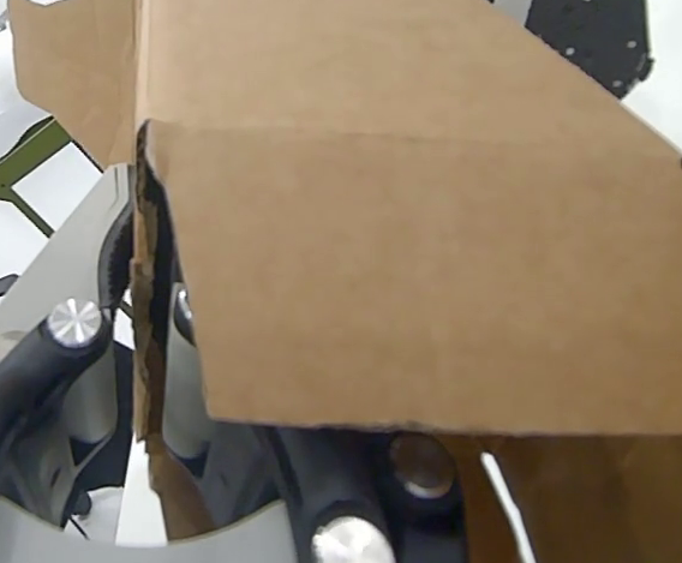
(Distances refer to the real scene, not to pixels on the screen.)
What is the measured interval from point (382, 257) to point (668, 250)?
0.121ft

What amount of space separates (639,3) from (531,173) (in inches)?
5.67

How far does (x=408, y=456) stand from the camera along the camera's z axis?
8.0 cm

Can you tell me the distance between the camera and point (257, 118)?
7.6 cm

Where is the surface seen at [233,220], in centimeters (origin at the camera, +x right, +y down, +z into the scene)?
(-1.3, -0.7, 7.1)

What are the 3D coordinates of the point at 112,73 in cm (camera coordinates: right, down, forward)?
(-5.5, -5.1, 13.0)

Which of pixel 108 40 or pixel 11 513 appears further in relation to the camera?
pixel 108 40

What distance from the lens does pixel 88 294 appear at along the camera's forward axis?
87 mm

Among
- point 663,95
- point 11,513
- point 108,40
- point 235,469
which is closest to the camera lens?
point 11,513

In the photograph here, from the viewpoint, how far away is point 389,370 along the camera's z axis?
7.2 cm

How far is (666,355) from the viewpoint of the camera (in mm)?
80

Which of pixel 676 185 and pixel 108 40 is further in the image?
pixel 108 40

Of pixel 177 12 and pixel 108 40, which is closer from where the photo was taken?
pixel 177 12

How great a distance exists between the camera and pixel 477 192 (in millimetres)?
80

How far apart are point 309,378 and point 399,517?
0.066 ft

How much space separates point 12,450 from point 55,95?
10.9cm

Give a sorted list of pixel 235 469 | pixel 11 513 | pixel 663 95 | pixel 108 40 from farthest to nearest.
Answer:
1. pixel 663 95
2. pixel 108 40
3. pixel 235 469
4. pixel 11 513

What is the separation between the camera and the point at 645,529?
94 millimetres

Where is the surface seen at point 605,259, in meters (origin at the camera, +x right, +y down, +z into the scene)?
(0.032, -0.003, 0.081)

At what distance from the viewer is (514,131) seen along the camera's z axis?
0.280 feet

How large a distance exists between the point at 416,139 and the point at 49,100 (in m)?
0.113

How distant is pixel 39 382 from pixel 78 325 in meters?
0.010

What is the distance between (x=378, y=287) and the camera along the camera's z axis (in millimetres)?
74
